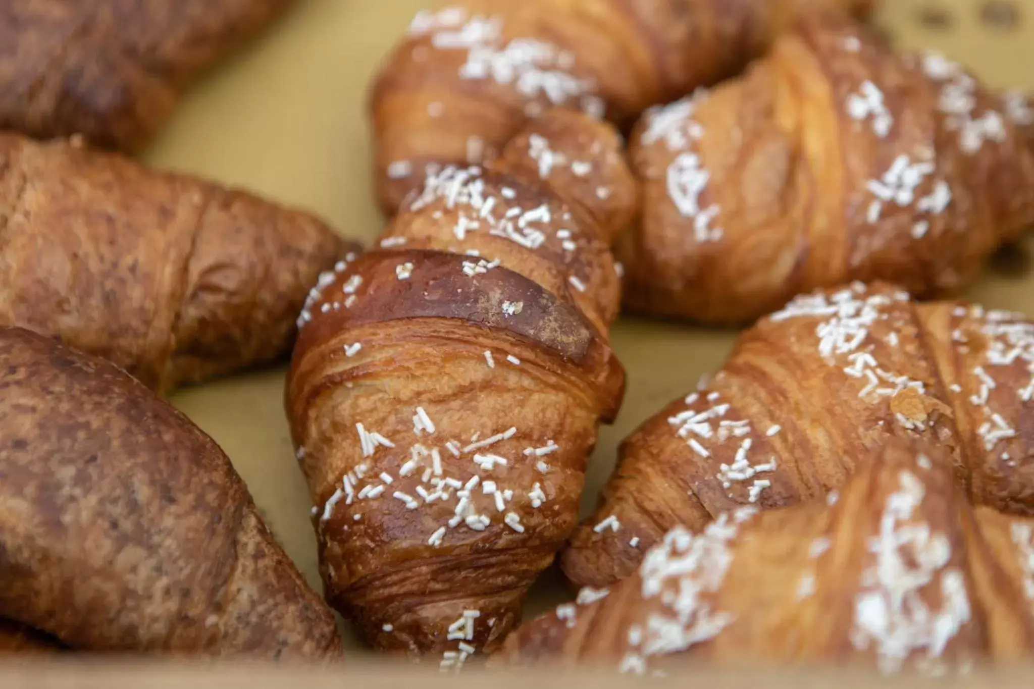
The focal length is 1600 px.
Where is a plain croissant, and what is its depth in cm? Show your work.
Pixel: (460, 392)
Edge pixels: (385, 649), (547, 116)
Size in pixels = √((547 − 385)² + (649 − 116)²) = 557 px
Real size ≈ 13.0 cm
Distance from the camera = focal length × real size / size in pixels = 1600 × 13.0 / 557 = 37.3 cm
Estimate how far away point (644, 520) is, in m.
0.378
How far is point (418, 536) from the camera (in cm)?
36.6
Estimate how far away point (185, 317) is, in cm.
40.4
